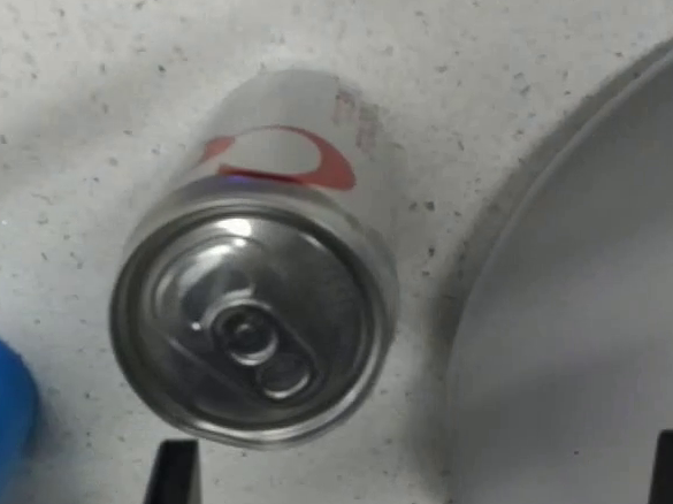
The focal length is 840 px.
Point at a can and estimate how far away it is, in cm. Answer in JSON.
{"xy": [253, 310], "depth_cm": 15.6}
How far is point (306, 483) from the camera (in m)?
0.31
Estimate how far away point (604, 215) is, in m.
0.24
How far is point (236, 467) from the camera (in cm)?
31.2
